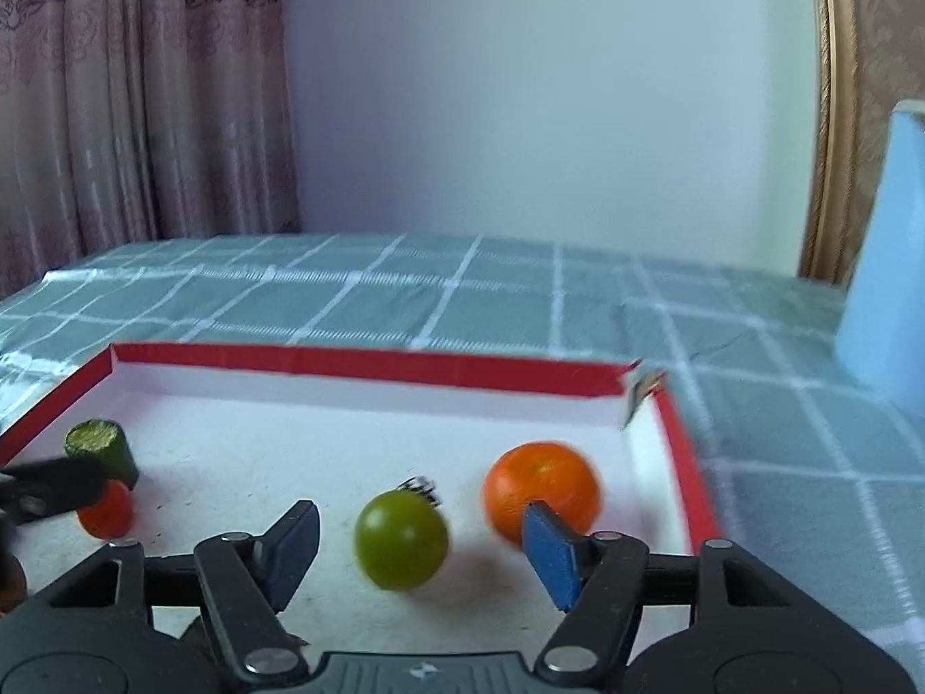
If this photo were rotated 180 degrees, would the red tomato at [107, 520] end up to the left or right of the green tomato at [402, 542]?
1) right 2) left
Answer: 1
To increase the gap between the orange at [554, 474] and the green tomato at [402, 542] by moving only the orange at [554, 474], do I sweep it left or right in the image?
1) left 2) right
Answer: 2
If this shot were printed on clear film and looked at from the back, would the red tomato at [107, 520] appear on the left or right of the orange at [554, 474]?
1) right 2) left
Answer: 1
